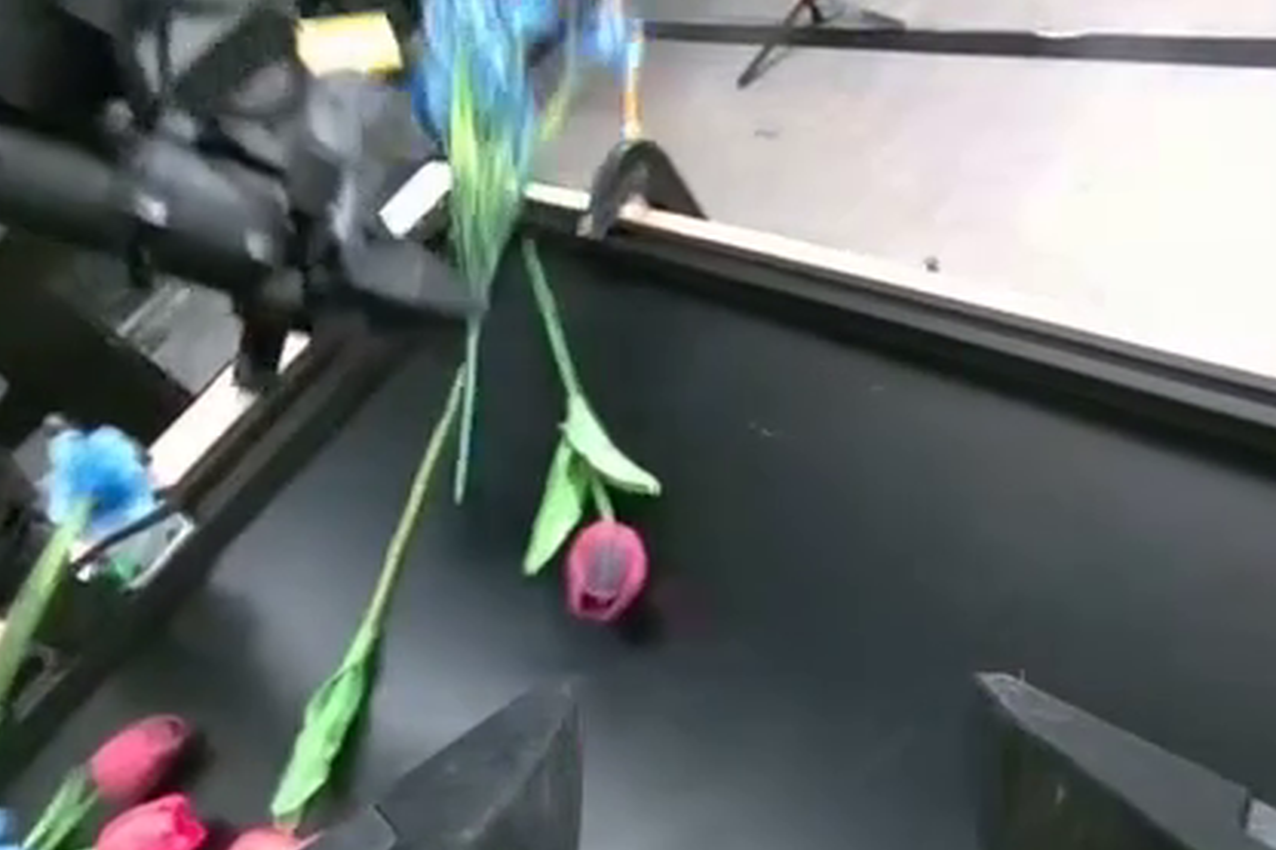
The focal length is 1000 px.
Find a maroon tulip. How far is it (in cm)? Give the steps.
Location: (133, 762)
Edge pixels: (100, 788), (186, 724)
Apparent size = sqrt((186 - 100)**2 + (788 - 724)**2) = 107 px
Actual size ~ 5.3 cm
Depth = focal length * actual size / apparent size = 1000 * 5.3 / 107 = 49.5 cm
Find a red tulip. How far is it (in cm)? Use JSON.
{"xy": [151, 836], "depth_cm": 45.9}
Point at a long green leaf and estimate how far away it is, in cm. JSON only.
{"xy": [562, 504], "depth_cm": 48.1}
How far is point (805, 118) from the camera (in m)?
2.207
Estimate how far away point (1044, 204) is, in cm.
173.0
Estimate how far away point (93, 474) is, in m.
0.279
